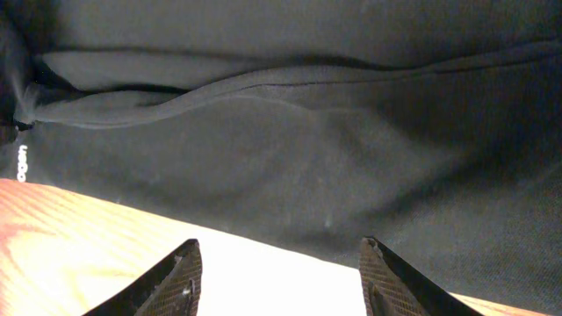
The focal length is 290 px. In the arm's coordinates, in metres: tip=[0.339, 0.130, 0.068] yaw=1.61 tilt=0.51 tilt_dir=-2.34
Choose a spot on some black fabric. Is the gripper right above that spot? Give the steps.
Black fabric: pixel (322, 143)
Going straight down, the gripper lands at: (328, 206)
Gap right in the image ≈ -0.004 m
Gap up in the image ≈ 0.038 m
Image right, in the arm's axes = (cos(yaw), sin(yaw)) = (cos(1.61), sin(1.61)) = (-0.039, 0.999)
Image up, in the arm's axes = (-sin(yaw), cos(yaw)) = (-0.999, -0.039)
Move = gap right · image right + gap up · image up = -0.004 · (-0.039, 0.999) + 0.038 · (-0.999, -0.039) = (-0.038, -0.005) m
New position = tip + move = (0.339, 0.130) + (-0.038, -0.005) = (0.301, 0.125) m
Length of the move = √((-0.038)² + (-0.005)²) = 0.038 m
Lined up (within 0.02 m)? 0.038 ≥ 0.02, so no
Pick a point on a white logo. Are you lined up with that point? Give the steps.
White logo: pixel (22, 154)
Going straight down, the gripper lands at: (328, 206)
Gap right in the image ≈ -0.292 m
Gap up in the image ≈ 0.025 m
Image right, in the arm's axes = (cos(yaw), sin(yaw)) = (cos(1.61), sin(1.61)) = (-0.039, 0.999)
Image up, in the arm's axes = (-sin(yaw), cos(yaw)) = (-0.999, -0.039)
Move = gap right · image right + gap up · image up = -0.292 · (-0.039, 0.999) + 0.025 · (-0.999, -0.039) = (-0.014, -0.293) m
New position = tip + move = (0.339, 0.130) + (-0.014, -0.293) = (0.325, -0.163) m
Length of the move = √((-0.014)² + (-0.293)²) = 0.293 m
Lined up (within 0.02 m)? 0.293 ≥ 0.02, so no
